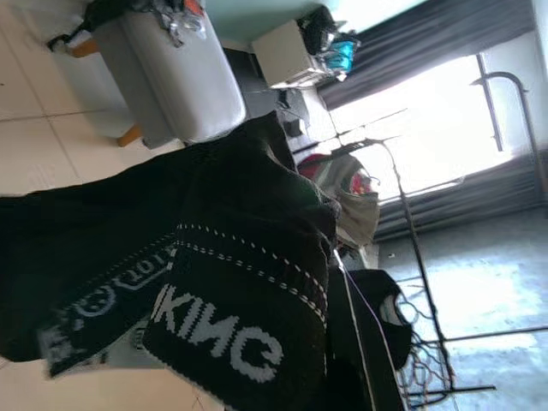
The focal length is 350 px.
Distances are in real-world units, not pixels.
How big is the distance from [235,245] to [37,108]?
3.730 ft

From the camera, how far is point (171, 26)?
1031 millimetres

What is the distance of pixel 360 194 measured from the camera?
108.5 cm

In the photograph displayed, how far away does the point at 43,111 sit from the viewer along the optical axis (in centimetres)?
96.9

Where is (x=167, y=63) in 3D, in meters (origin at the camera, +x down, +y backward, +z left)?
(-0.406, -1.002, 0.319)

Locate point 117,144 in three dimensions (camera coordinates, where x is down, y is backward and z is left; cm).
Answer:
(-20.0, -115.7, 53.4)

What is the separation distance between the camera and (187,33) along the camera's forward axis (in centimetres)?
112.3

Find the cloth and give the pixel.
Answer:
(241,283)

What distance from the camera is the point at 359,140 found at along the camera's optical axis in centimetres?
105.4

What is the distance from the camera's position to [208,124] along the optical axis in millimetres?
1103

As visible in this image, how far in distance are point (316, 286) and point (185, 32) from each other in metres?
1.228

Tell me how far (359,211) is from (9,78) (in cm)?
103.8

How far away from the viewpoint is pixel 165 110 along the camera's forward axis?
1.020m

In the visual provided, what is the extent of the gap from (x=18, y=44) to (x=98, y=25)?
0.226 metres

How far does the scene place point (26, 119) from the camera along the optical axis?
0.928 meters
